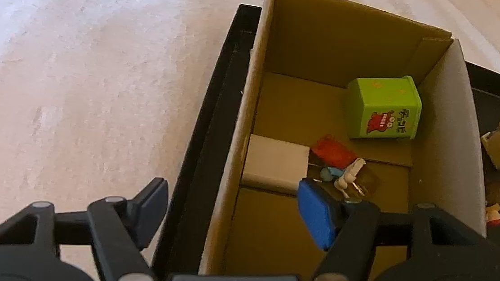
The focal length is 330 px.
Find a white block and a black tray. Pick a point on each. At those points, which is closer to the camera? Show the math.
White block: at (276, 162), depth: about 23.6 cm
Black tray: at (210, 93), depth: about 27.6 cm
Compare the depths: 23.6 < 27.6
Closer: white block
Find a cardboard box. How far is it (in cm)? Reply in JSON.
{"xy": [457, 120], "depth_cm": 19.7}
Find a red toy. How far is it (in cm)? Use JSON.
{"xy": [332, 151], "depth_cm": 24.1}
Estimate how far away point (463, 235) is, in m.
0.069
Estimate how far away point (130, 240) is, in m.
0.075
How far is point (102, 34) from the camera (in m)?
0.341
